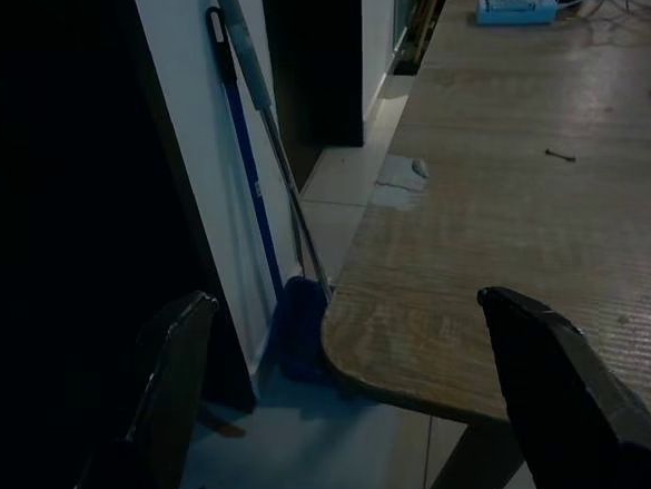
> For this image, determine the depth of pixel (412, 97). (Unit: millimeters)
365 millimeters
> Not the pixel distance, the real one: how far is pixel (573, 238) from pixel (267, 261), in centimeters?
73 centimeters
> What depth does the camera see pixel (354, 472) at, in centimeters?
86 centimeters
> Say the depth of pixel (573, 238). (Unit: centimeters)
22 centimeters
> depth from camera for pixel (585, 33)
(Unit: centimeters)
46 centimeters
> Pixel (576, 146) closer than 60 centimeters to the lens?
Yes
